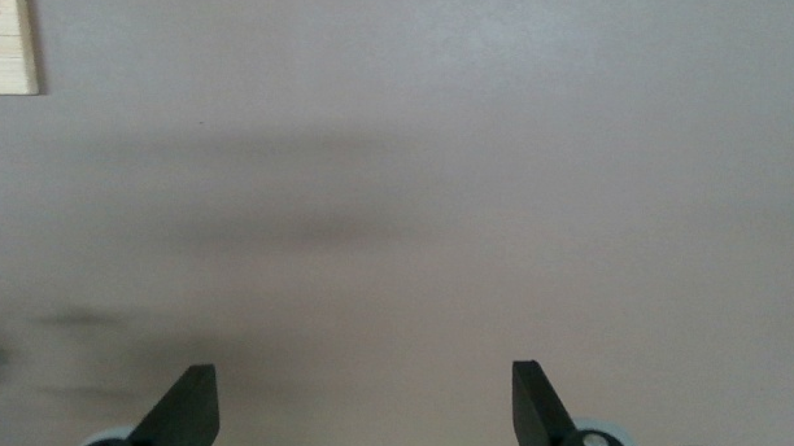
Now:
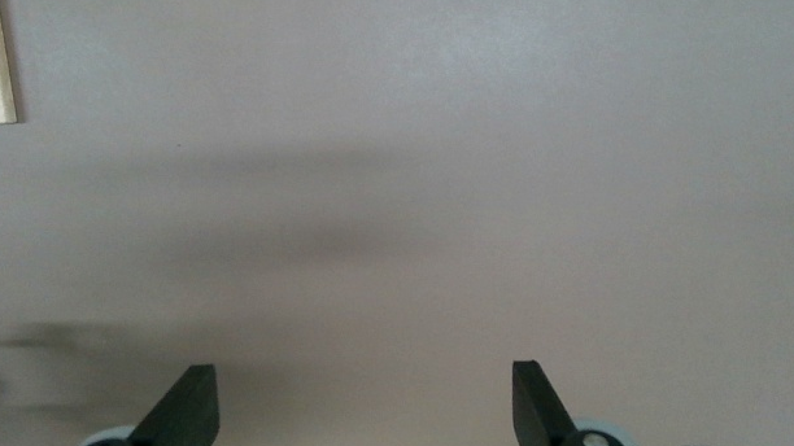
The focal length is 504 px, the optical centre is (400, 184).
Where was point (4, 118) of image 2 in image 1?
[26, 89]
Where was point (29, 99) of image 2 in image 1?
[51, 71]
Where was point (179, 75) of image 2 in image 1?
[203, 52]
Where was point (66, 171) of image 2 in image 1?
[87, 145]
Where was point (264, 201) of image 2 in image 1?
[285, 182]
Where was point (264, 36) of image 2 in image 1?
[290, 14]
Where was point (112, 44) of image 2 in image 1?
[136, 17]
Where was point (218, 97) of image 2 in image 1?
[242, 75]
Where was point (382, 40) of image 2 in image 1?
[411, 22]
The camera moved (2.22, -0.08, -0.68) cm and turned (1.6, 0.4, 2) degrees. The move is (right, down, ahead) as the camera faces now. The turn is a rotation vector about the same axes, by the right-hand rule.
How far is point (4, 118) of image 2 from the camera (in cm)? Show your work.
In image 1: (26, 89)
Lens distortion: small
Corrected for the turn = (26, 89) rotated by (-1.6, -0.4, -2) degrees = (19, 116)
Disparity in x = 19 - 4 = 15 px
Pixels from centre = 19 - 400 = -381 px
Depth = (focal length * move right - pixels from centre * move ahead) / disparity = (504 * 2.22 - (-381) * (-0.68)) / 15 = (1118.88 - 259.08) / 15 = 859.8 / 15 = 57.3 cm
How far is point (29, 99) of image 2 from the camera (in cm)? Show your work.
In image 1: (51, 71)
Lens distortion: small
Corrected for the turn = (51, 71) rotated by (-1.6, -0.4, -2) degrees = (44, 97)
Disparity in x = 44 - 29 = 15 px
Pixels from centre = 44 - 400 = -356 px
Depth = (focal length * move right - pixels from centre * move ahead) / disparity = (504 * 2.22 - (-356) * (-0.68)) / 15 = (1118.88 - 242.08) / 15 = 876.8 / 15 = 58.5 cm
